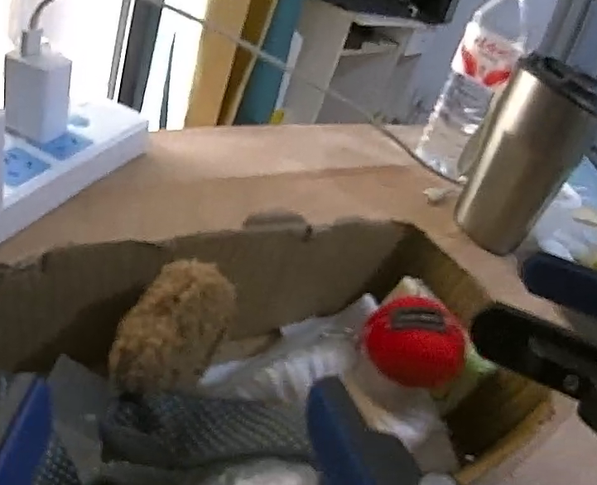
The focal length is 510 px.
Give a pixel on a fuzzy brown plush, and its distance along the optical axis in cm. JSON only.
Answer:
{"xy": [170, 325], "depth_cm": 15.9}

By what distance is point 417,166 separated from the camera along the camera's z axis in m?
0.514

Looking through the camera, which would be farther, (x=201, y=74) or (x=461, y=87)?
(x=201, y=74)

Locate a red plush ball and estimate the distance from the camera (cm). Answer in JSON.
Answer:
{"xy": [416, 342], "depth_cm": 20.5}

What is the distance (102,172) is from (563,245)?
1.365 ft

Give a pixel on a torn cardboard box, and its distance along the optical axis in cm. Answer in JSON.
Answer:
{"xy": [96, 271], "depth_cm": 17.8}

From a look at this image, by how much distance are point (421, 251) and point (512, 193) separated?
172 millimetres

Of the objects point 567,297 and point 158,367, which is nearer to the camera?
point 158,367

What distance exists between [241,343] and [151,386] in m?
0.099

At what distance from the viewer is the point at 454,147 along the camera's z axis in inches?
19.14

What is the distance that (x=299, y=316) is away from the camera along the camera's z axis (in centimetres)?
26.8

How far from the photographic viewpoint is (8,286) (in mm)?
159

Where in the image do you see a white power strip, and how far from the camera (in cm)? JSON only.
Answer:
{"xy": [21, 197], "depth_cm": 24.6}

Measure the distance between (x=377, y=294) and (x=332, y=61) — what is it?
3.491ft

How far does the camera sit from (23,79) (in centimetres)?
26.3

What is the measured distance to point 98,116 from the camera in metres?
0.336

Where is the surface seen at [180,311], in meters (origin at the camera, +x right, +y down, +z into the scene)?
(-0.039, 0.023, 0.163)

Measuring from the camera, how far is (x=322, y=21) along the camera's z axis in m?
1.179

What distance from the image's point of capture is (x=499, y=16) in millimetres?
424

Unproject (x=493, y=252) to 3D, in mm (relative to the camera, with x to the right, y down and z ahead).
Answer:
(176, 7, 431)
